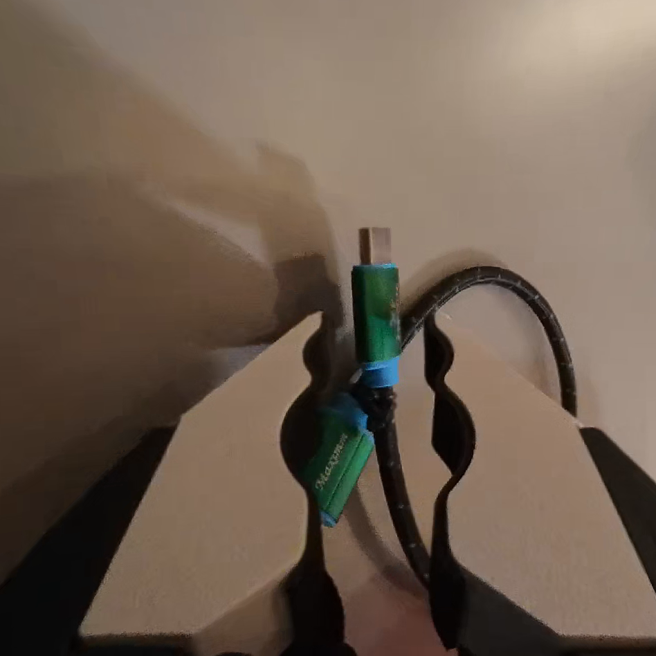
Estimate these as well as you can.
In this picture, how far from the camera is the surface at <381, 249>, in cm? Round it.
approximately 14 cm

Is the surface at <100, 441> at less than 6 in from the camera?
yep

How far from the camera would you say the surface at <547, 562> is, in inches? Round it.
approximately 3 in

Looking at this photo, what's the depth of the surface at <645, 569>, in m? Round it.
approximately 0.06 m

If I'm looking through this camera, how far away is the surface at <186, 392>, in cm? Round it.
approximately 13 cm

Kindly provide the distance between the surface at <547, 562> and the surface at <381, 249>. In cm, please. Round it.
approximately 9 cm

